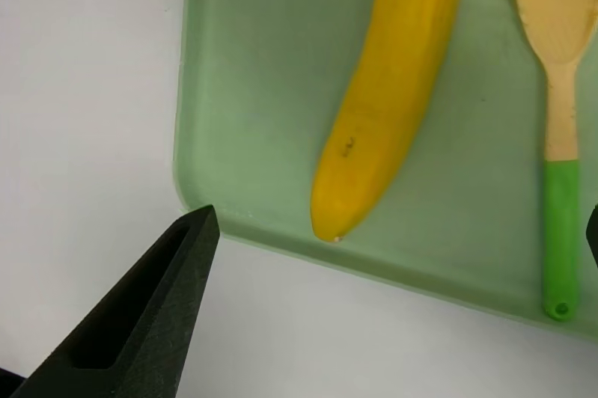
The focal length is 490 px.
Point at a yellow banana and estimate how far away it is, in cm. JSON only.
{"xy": [380, 116], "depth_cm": 20.7}
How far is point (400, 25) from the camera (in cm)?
19.4
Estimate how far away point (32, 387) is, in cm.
6.8
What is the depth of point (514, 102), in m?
0.22
